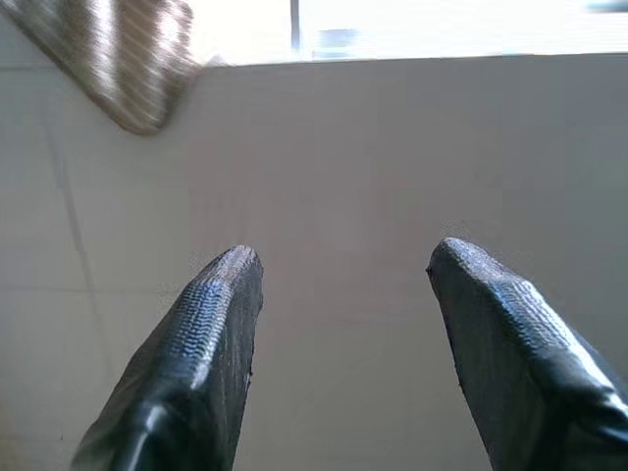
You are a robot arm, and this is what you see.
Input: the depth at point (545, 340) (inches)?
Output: Looks like 2.4 in.
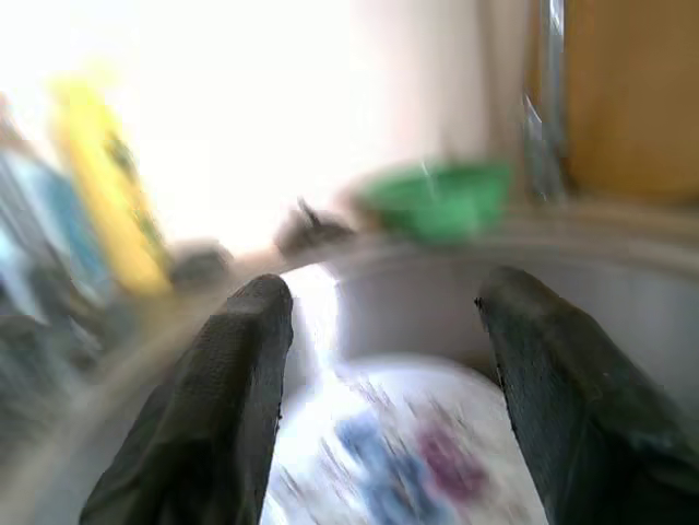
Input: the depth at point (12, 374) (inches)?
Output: Looks like 12.5 in.
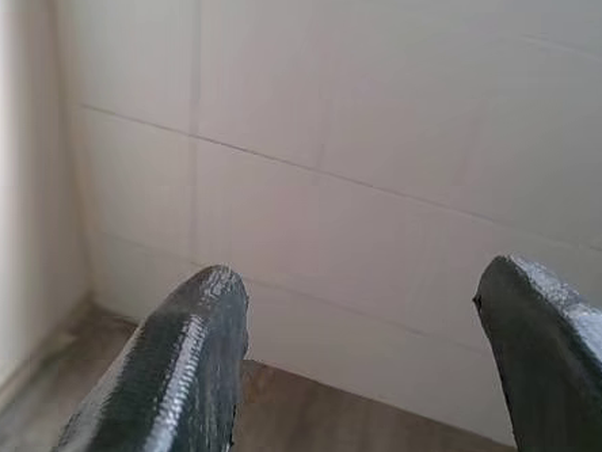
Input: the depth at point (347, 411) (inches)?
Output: Looks like 37.1 in.
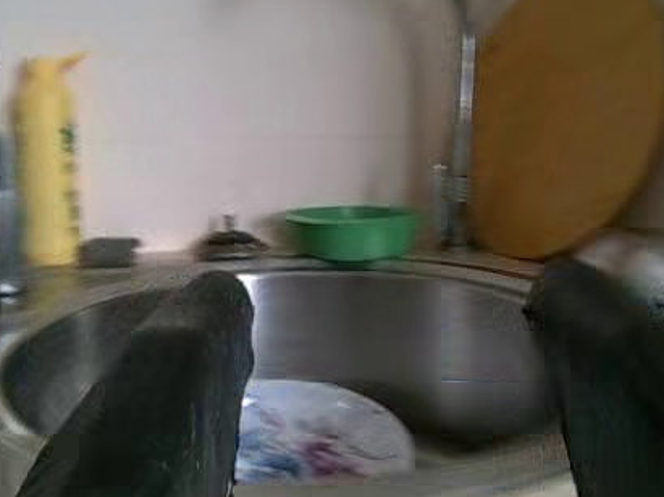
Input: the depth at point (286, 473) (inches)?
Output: Looks like 19.6 in.
